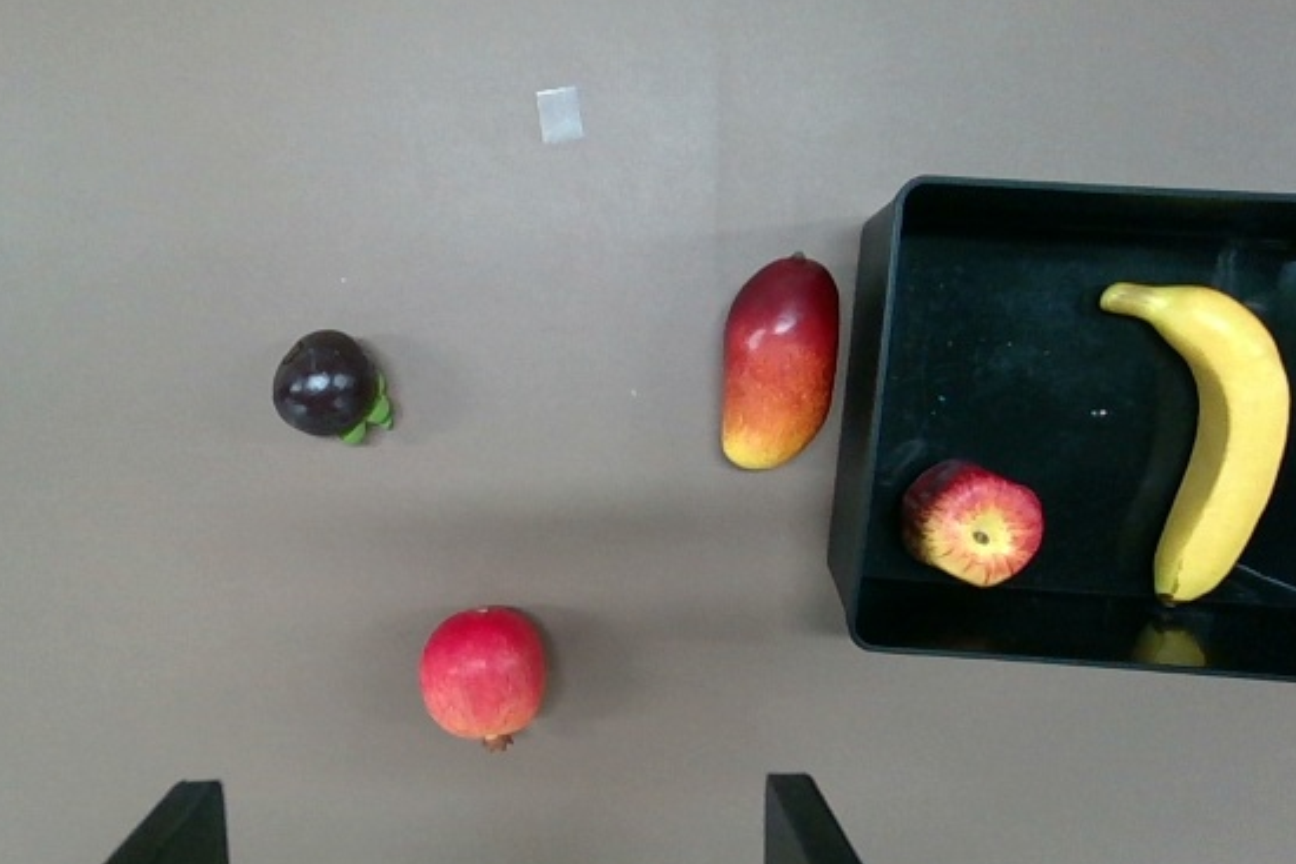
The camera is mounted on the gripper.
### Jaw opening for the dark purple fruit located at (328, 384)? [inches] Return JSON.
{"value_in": 2.4}

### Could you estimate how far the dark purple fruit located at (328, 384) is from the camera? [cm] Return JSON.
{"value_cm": 51.9}

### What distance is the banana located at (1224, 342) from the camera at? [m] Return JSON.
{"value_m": 0.500}

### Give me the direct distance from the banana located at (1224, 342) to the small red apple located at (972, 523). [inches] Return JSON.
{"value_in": 6.9}

